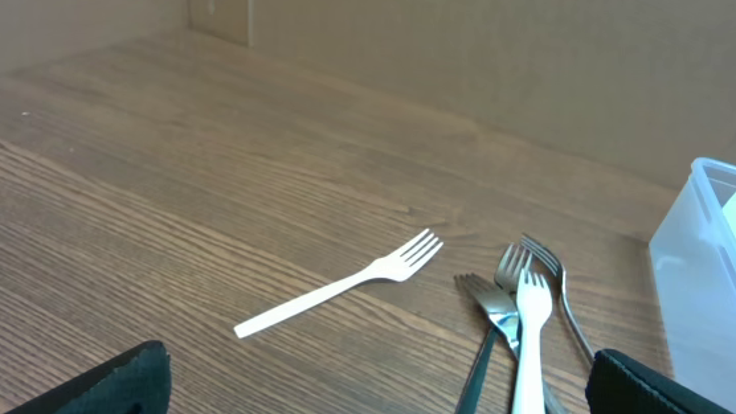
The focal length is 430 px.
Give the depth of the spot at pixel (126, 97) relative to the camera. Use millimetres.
497 mm

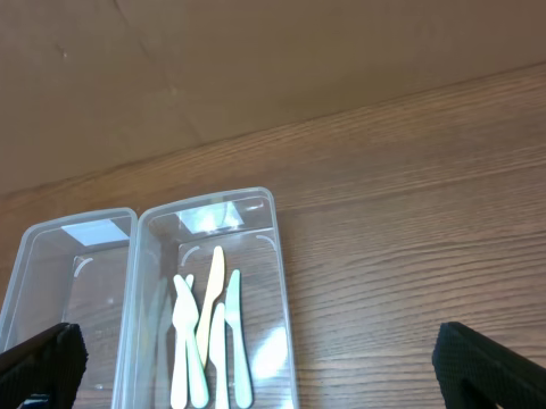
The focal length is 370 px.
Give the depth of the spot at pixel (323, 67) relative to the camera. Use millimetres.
537 mm

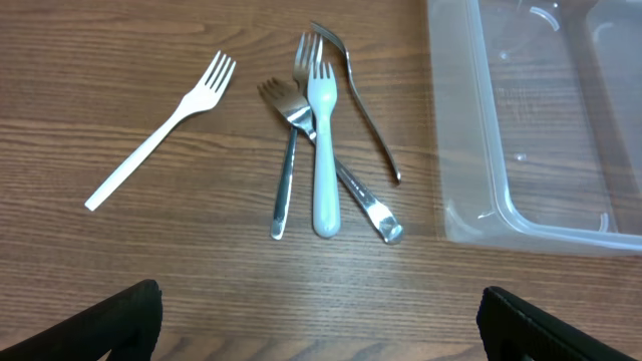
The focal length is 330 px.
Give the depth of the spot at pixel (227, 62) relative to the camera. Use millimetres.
310 mm

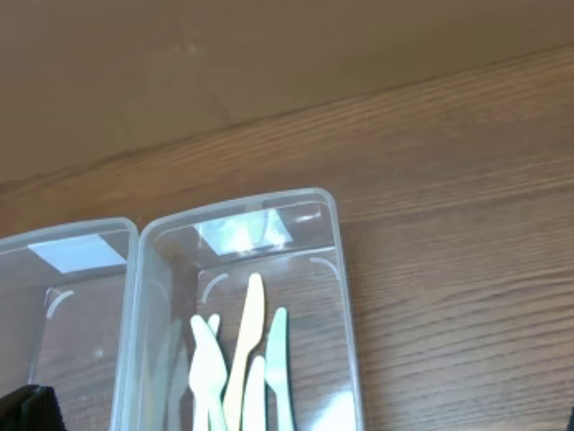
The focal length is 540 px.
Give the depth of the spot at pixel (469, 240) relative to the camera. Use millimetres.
506 mm

